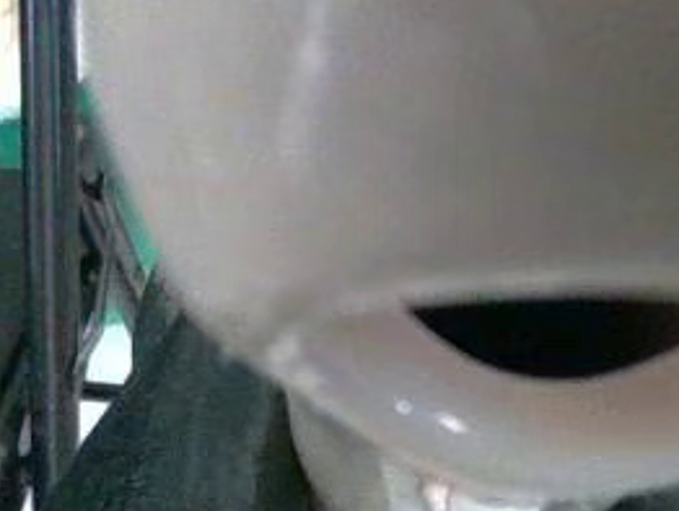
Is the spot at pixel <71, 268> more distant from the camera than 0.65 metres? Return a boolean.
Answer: false
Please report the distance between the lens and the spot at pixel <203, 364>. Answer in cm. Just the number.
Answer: 7.0
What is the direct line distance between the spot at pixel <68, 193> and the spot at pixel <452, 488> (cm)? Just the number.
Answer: 37.4
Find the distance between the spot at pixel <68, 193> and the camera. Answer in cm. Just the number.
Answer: 42.1
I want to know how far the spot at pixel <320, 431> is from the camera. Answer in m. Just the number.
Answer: 0.068
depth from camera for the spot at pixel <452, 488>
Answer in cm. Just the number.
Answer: 6.8
